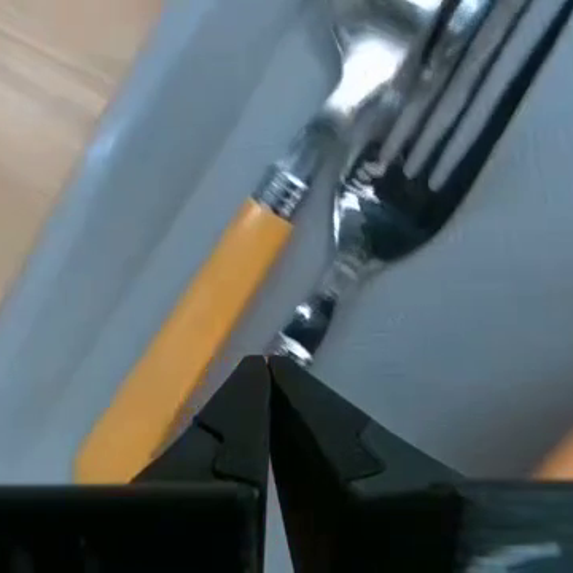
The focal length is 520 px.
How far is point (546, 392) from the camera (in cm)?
11.4
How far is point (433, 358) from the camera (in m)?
0.121
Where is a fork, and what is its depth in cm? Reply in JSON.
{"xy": [393, 209], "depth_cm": 11.6}
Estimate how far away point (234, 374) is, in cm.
9.2
